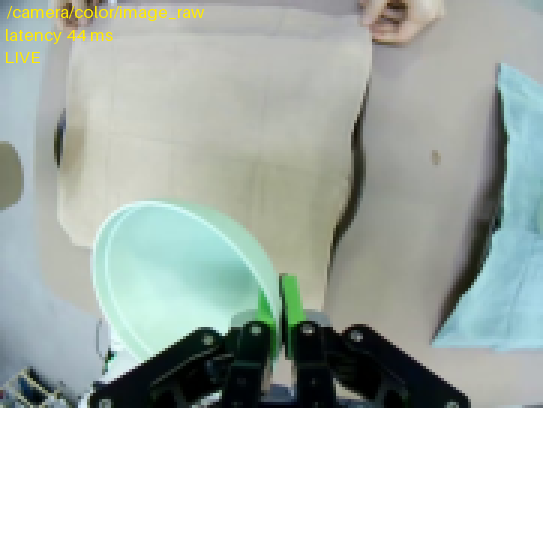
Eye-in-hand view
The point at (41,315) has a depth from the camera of 1784 millimeters.
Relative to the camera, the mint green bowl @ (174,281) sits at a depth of 166 millimeters.
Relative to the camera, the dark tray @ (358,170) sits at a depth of 297 millimeters.
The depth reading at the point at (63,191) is 389 millimeters.
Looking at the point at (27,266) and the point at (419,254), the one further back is the point at (27,266).
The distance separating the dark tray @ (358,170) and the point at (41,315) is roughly 2539 millimeters.
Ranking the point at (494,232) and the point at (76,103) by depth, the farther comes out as the point at (76,103).
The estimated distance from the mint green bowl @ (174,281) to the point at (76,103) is 354 millimeters.
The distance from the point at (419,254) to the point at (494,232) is 94 millimeters.
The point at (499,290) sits 310 millimeters from the camera.
